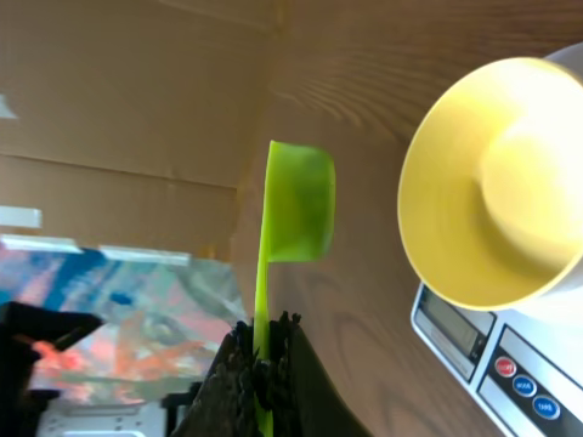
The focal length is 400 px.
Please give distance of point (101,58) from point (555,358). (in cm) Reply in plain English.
The segment joining point (101,58) and point (555,358) has a length of 89.8cm.
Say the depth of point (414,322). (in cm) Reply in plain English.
Seen from the camera, point (414,322) lies at a depth of 32.9cm.
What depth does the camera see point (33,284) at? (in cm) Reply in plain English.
Point (33,284) is at a depth of 95.3cm.
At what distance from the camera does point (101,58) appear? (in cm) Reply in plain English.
Point (101,58) appears at a camera distance of 80.1cm.
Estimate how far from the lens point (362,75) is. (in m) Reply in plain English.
In this image, the depth of point (362,75) is roughly 0.491m.
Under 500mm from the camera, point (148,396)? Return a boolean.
False
